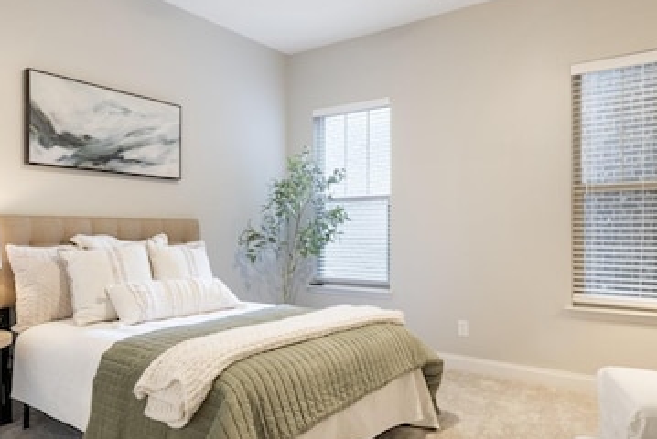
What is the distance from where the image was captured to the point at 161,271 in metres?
3.32

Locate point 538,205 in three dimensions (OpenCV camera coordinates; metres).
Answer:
(1.50, -0.10, 3.76)

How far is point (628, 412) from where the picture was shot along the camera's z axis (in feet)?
7.13

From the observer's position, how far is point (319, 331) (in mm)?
2501

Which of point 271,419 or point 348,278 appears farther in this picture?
point 348,278

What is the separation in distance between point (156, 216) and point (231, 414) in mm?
2450

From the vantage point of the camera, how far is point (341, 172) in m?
4.71

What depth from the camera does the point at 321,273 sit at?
5032 millimetres

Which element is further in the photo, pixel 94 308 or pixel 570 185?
pixel 570 185

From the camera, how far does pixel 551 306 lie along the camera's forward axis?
3.70 metres

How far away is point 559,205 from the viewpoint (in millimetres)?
3684

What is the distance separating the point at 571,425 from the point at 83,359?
263cm

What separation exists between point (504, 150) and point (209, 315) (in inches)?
95.4

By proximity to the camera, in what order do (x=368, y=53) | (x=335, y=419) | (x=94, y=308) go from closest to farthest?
(x=335, y=419) → (x=94, y=308) → (x=368, y=53)

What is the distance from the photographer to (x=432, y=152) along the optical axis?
14.0 ft

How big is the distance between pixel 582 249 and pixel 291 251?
8.16 feet

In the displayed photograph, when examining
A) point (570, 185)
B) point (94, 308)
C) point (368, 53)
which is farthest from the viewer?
point (368, 53)

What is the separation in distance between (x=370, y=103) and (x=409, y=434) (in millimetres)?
2798

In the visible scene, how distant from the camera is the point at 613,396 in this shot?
92.9 inches

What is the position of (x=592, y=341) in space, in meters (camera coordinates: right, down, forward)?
(1.77, 0.82, 3.54)

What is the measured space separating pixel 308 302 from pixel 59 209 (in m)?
2.42

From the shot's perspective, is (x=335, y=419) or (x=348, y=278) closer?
(x=335, y=419)

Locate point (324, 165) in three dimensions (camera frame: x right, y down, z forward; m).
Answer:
(-0.03, -0.51, 4.98)
